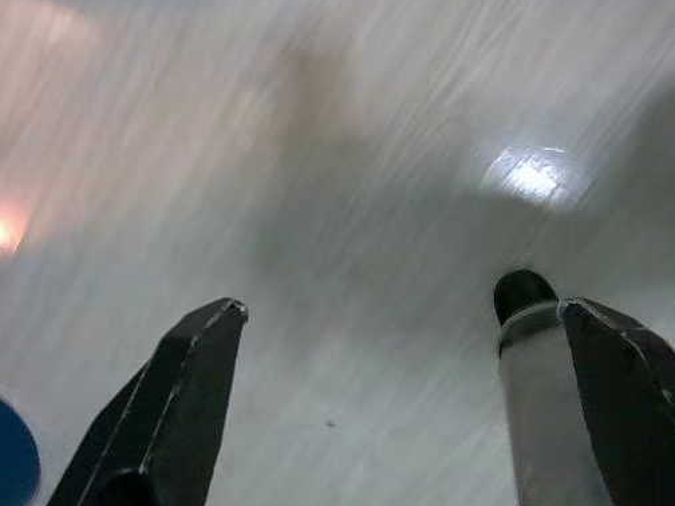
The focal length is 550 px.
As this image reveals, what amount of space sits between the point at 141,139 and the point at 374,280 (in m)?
0.32

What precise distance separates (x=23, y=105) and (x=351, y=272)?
45.7cm

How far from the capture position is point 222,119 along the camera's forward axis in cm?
63.4

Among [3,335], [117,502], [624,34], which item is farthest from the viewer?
[3,335]

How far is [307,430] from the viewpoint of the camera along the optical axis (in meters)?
0.68

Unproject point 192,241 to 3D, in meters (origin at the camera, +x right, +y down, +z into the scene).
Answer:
(-0.173, -0.014, 0.663)

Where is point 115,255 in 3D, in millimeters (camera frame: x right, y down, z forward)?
(-272, 2, 688)

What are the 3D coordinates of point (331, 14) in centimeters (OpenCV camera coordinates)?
(-0.7, -26.3, 59.2)

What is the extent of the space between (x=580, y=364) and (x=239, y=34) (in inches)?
23.63

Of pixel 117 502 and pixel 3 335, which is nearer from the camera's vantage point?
pixel 117 502

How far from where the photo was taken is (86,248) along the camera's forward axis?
696 millimetres

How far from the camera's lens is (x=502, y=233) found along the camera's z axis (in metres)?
0.59

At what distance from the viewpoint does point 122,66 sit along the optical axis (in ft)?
2.13

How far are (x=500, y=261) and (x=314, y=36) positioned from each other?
1.061 feet

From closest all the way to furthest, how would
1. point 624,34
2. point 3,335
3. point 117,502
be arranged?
point 117,502 < point 624,34 < point 3,335

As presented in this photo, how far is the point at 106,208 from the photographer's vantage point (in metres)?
0.68

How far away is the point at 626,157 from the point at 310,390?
17.39 inches

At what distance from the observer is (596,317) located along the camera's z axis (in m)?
0.10

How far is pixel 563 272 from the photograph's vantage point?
0.58 metres

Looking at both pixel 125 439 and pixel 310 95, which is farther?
pixel 310 95

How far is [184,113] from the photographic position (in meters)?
0.64

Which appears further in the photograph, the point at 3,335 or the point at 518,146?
the point at 3,335

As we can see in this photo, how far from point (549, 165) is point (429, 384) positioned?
0.923 feet
